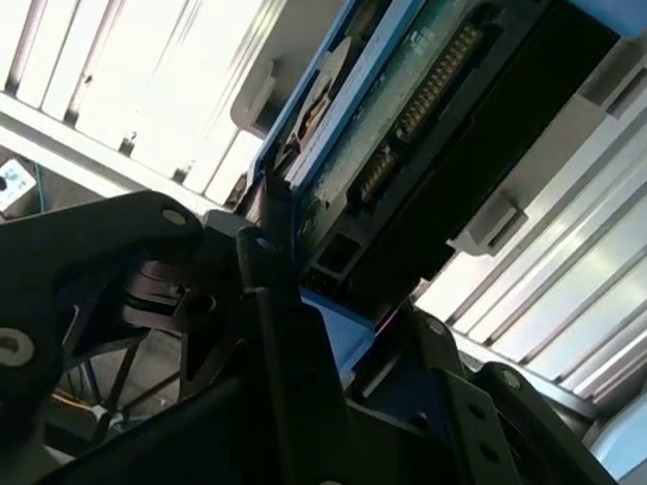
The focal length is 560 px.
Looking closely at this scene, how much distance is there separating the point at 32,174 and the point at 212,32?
1.073 meters

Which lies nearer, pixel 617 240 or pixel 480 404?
pixel 480 404

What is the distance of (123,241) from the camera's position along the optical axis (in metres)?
0.094

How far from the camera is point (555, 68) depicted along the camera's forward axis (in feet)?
0.341

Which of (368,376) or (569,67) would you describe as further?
(368,376)

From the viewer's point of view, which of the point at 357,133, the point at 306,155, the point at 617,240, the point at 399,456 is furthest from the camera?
the point at 617,240

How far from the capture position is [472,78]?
0.348 feet

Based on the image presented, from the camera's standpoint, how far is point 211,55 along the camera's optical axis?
343 millimetres

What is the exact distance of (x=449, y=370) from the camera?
11.5 centimetres

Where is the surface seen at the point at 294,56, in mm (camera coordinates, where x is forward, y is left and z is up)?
(337, 18, 111)

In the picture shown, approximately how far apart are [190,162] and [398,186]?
0.286 meters

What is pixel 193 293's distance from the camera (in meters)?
0.109

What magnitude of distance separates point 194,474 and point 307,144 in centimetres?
11.8

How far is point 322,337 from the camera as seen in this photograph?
0.303 feet

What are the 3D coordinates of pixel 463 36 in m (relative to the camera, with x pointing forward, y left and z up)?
(0.106, -0.026, 0.038)

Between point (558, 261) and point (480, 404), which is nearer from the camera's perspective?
point (480, 404)

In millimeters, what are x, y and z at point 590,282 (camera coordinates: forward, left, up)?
(435, -204, -31)

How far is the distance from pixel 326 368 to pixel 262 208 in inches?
2.60

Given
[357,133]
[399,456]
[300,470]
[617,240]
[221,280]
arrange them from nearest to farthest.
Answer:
[300,470] → [399,456] → [221,280] → [357,133] → [617,240]

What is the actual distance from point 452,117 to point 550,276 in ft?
1.177

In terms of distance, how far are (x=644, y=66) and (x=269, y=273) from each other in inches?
12.31

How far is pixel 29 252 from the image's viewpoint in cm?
8.1

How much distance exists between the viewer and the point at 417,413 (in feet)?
0.337
